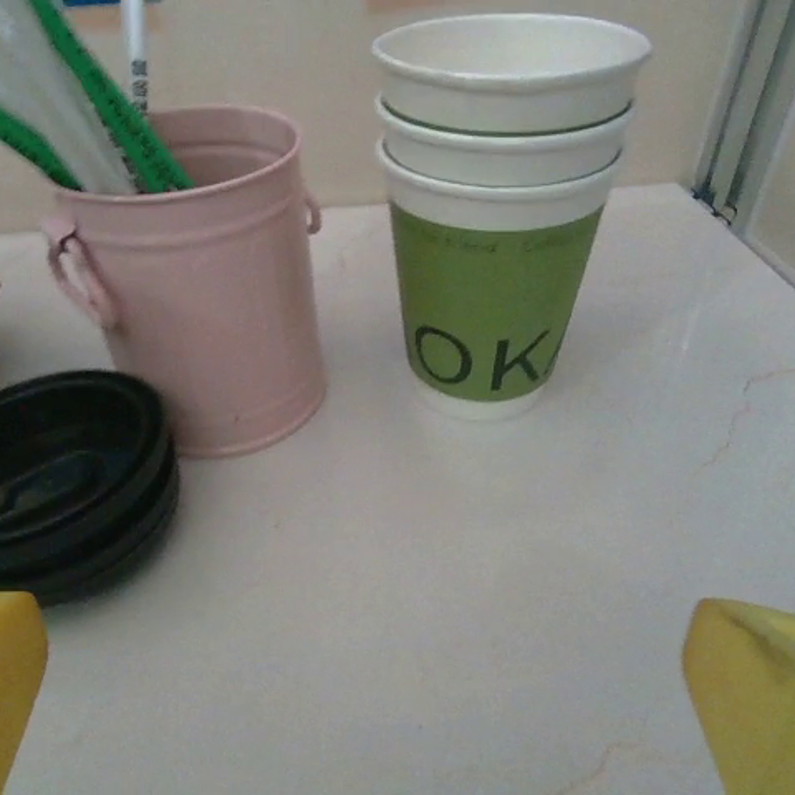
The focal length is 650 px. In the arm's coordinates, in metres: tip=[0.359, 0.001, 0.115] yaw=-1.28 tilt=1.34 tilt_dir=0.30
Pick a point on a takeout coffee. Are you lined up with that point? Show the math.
Takeout coffee: pixel (501, 249)
Spot straight below the gripper: below the picture
Offset right in the picture ≈ 0.045 m
Offset up in the picture ≈ 0.150 m
Picture right, in the arm's axes = (cos(yaw), sin(yaw)) = (cos(-1.28), sin(-1.28)) = (0.287, -0.958)
Picture up, in the arm's axes = (-sin(yaw), cos(yaw)) = (0.958, 0.287)
Move = offset right × picture right + offset up × picture up = 0.045 × (0.287, -0.958) + 0.150 × (0.958, 0.287) = (0.157, 0.000) m
Target = tip + move = (0.359, 0.001) + (0.157, 0.000) = (0.516, 0.001) m
Length of the move = √(0.157² + 0.000²) = 0.157 m
Lined up (within 0.02 m)? 0.157 ≥ 0.02, so no
